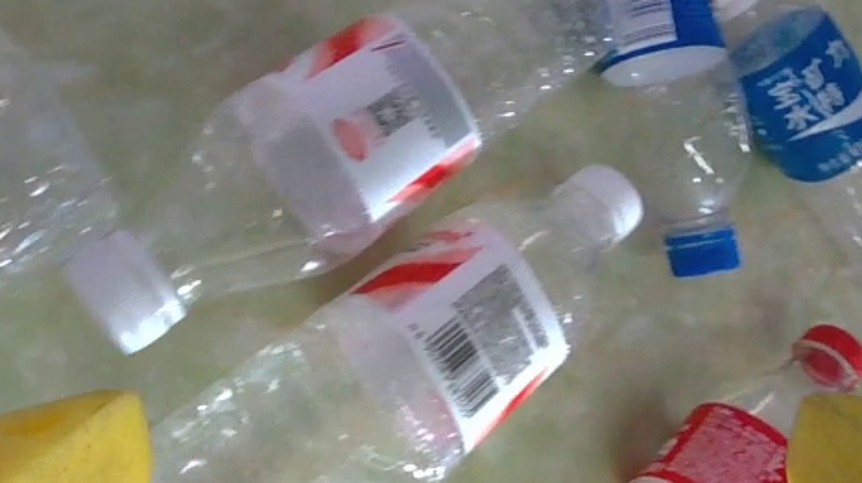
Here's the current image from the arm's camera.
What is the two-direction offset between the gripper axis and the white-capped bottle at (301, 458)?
left 1.8 inches; down 3.8 inches

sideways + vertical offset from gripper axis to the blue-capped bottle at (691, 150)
right 3.7 inches; down 2.9 inches

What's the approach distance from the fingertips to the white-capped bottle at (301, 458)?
roughly 2.5 inches

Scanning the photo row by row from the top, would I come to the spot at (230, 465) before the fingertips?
no

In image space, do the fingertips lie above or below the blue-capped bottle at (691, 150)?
below

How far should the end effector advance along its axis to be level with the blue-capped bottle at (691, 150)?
roughly 8.0 inches

